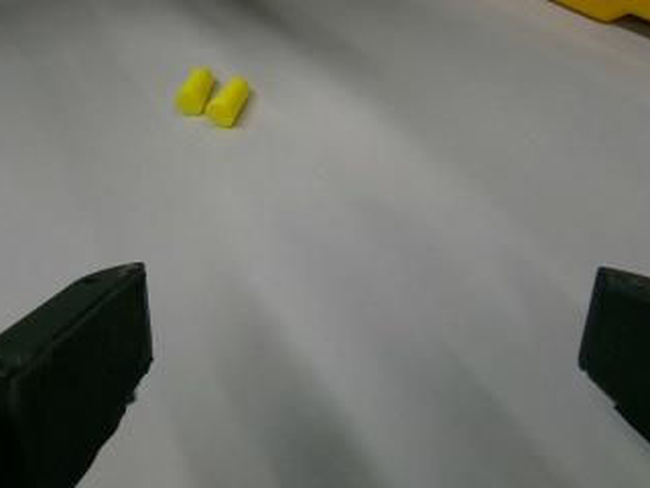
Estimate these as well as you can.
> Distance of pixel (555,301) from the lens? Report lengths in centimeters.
around 13.4 cm
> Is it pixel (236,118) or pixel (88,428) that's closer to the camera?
pixel (88,428)
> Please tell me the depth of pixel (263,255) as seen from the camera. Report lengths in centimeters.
around 15.4 cm
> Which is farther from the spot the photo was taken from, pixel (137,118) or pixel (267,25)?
pixel (267,25)
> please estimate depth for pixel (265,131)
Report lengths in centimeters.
around 18.9 cm
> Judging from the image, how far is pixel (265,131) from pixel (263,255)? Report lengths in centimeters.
around 6.3 cm
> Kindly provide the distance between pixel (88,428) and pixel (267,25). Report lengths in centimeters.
around 22.4 cm
